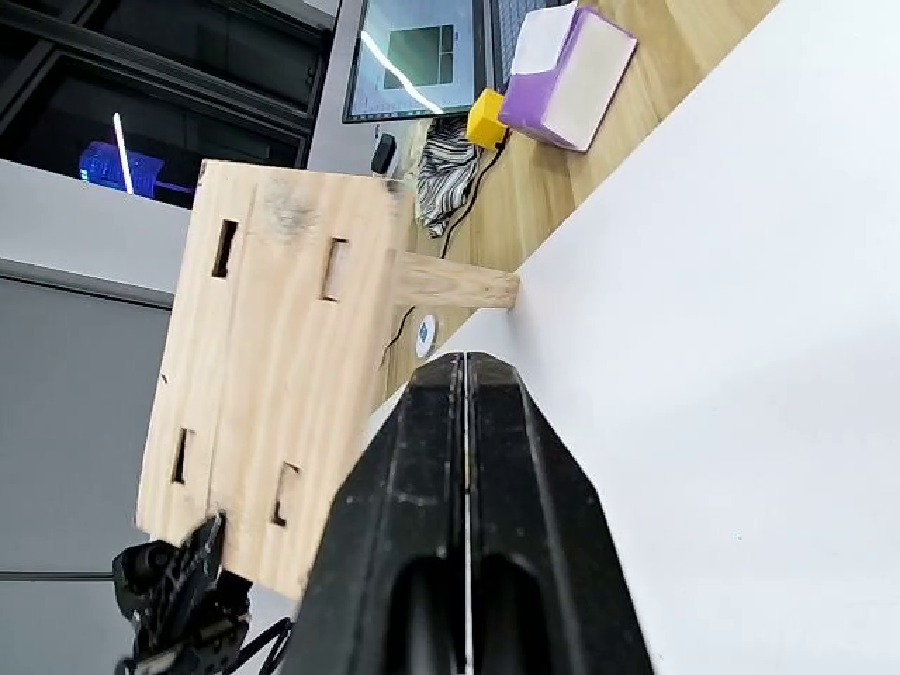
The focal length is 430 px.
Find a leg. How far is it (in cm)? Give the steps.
Location: (453, 281)
Edges: (453, 306), (458, 263)
Size in pixels = √((458 - 453)² + (306 - 263)²) = 43 px
Actual size ≈ 3.9 cm
Distance from the camera = focal length × actual size / size in pixels = 430 × 3.9 / 43 = 39.0 cm
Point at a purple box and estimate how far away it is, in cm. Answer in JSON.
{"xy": [570, 72], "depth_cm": 36.2}
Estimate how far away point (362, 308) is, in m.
0.26
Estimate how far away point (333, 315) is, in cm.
26.0
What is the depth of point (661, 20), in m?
0.35
